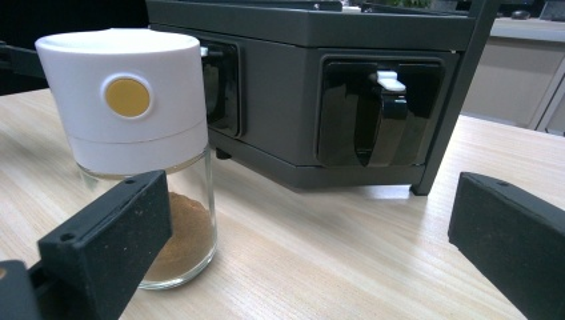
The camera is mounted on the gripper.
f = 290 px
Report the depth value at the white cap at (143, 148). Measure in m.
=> I'd estimate 0.067 metres.
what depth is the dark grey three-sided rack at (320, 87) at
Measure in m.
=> It's about 0.112 metres away.
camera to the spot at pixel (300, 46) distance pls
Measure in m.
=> Its depth is about 0.108 metres.
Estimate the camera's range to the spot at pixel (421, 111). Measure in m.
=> The camera is 0.119 metres from the spot at pixel (421, 111).
